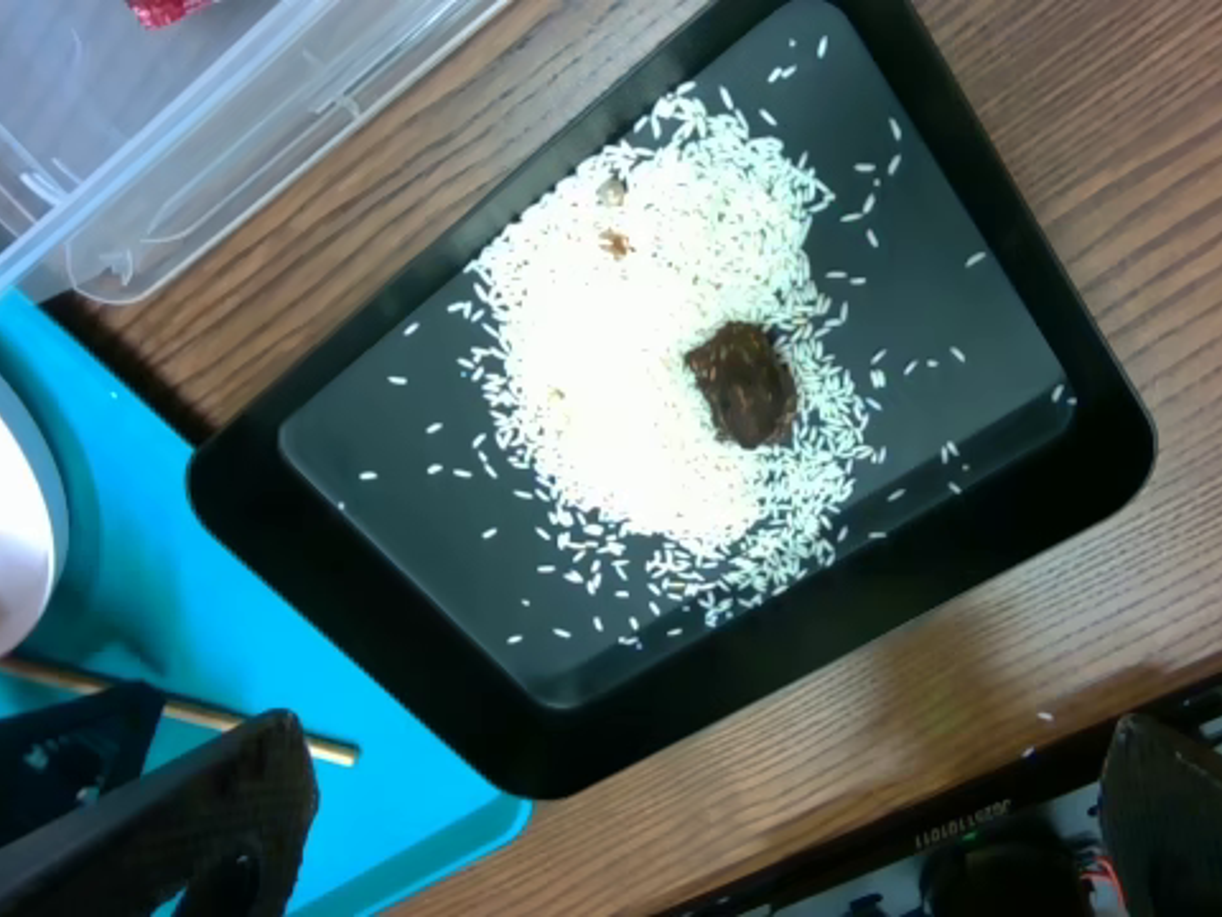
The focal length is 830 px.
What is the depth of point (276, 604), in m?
0.34
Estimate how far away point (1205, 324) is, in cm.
26.8
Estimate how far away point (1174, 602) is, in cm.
31.6
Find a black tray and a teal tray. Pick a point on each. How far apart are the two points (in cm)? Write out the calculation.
Black tray: at (548, 709), depth ~ 35.6 cm
Teal tray: at (164, 615), depth ~ 35.0 cm
Difference across the image ~ 16.8 cm
Depth difference = 35.6 - 35.0 = 0.6 cm
Straight-line distance = sqrt(difference across the image**2 + depth difference**2) = sqrt(16.8**2 + 0.6**2) = 16.8 cm
